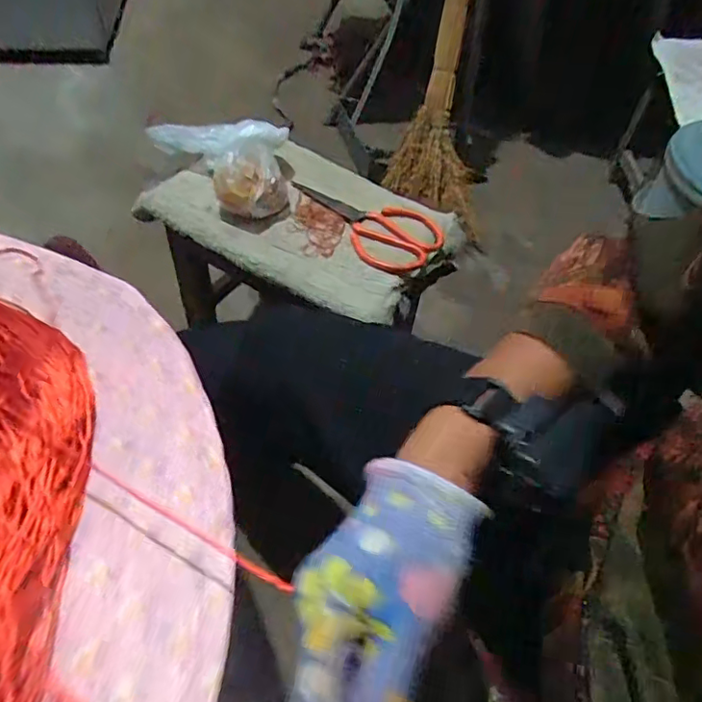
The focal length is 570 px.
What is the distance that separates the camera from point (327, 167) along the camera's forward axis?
72.7 cm

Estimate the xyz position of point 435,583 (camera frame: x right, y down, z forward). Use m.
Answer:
(0.036, 0.101, 0.246)

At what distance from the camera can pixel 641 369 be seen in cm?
32.5

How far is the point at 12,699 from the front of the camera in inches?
12.13

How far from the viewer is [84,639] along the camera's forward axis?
0.347 meters

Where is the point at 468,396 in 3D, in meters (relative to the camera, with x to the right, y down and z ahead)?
(0.133, 0.052, 0.643)

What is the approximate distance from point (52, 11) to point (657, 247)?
1495 mm

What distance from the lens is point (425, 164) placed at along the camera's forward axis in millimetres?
1044

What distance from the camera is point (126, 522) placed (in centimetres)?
39.3

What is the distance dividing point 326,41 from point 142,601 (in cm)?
146.3

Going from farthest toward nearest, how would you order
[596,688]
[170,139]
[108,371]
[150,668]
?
[170,139], [108,371], [150,668], [596,688]

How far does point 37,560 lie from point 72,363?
16.4 cm

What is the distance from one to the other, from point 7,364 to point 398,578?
362 millimetres

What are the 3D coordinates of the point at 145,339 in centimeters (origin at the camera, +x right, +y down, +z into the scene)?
(-18.4, -1.0, 50.8)

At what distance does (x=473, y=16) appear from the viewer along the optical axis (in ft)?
2.788

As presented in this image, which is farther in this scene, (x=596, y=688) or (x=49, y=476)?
(x=49, y=476)

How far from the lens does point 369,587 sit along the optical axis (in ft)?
0.801

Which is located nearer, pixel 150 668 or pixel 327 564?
pixel 327 564

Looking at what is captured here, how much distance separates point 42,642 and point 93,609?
0.032 meters

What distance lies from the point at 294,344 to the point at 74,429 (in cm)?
28.6

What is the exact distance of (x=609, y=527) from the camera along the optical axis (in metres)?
0.286

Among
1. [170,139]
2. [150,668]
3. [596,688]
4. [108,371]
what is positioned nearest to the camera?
[596,688]

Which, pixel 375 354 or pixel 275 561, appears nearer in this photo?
pixel 375 354
